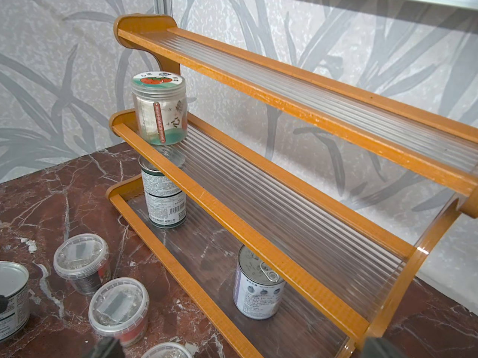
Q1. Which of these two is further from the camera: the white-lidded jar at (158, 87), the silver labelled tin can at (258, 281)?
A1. The white-lidded jar, I'd say.

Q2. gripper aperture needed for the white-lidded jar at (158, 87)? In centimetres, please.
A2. Roughly 7.9 cm.

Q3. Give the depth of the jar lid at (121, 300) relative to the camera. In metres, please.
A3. Estimated at 0.328 m.

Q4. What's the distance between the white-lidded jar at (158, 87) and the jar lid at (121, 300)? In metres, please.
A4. roughly 0.285 m

